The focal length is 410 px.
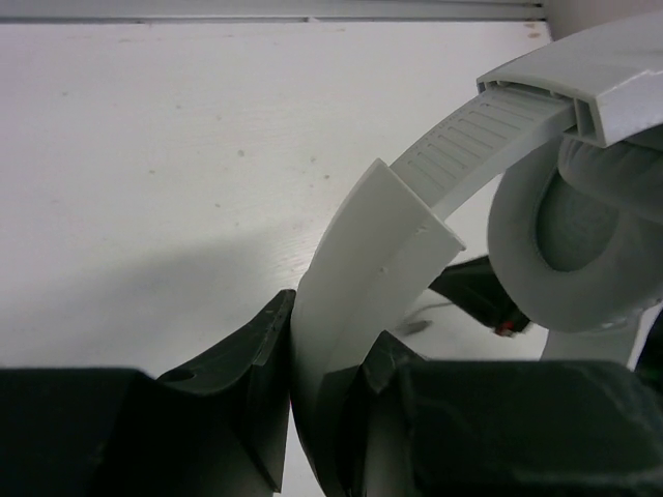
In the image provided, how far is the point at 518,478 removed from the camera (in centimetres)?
2.8

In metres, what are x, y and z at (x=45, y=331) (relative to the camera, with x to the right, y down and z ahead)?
(-0.262, 0.070, 0.362)

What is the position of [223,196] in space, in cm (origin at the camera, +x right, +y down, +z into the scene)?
(-12.2, -6.4, 44.6)

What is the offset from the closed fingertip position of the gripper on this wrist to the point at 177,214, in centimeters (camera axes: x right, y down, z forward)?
(-15.9, -5.8, 27.4)

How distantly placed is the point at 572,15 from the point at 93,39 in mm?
824

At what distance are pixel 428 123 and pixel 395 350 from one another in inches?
21.73

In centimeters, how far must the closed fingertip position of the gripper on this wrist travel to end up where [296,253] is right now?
32.6

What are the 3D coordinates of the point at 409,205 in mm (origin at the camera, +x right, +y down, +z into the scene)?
(17, -11, 93)

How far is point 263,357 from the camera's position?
0.086 metres

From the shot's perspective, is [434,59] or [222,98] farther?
[434,59]

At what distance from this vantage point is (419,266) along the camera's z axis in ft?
0.299

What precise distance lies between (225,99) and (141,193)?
0.476 ft

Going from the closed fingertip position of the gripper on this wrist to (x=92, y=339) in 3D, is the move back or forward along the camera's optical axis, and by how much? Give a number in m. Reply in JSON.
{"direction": "forward", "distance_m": 0.227}

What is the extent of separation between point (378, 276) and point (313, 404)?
0.128 feet

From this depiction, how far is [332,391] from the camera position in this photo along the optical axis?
0.336 feet

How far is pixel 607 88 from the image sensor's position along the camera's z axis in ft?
0.289

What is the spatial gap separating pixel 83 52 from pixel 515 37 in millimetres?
661

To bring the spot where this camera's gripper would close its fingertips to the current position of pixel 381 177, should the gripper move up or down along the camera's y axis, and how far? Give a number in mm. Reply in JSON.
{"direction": "up", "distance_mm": 36}

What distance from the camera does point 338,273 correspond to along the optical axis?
104 millimetres

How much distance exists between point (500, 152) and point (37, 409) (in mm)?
95

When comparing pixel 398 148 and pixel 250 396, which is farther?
pixel 398 148

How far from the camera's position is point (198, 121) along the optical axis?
447 millimetres

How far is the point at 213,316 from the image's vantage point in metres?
0.425

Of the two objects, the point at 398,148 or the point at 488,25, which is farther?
the point at 488,25

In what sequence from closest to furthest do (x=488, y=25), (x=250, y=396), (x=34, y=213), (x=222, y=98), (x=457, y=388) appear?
(x=457, y=388), (x=250, y=396), (x=34, y=213), (x=222, y=98), (x=488, y=25)

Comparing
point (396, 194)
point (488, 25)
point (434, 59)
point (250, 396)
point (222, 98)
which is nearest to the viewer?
point (250, 396)

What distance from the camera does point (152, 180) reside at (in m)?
0.418
